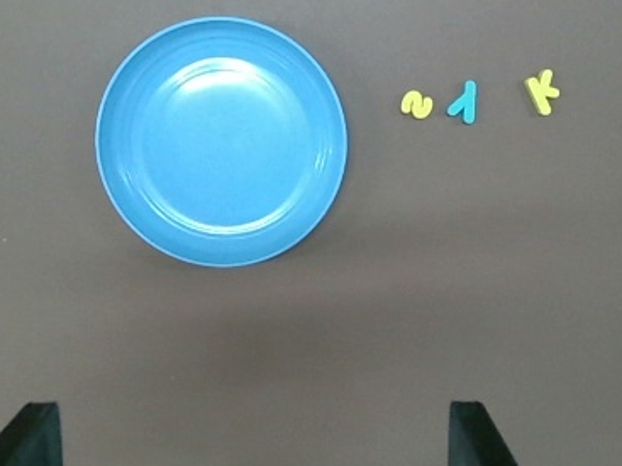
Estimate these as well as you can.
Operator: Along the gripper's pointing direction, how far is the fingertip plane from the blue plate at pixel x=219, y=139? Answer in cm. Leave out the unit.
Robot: 37.6
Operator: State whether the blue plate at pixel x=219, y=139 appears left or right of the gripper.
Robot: left
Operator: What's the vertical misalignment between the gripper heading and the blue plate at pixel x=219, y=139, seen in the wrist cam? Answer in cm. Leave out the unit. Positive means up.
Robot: 5.3
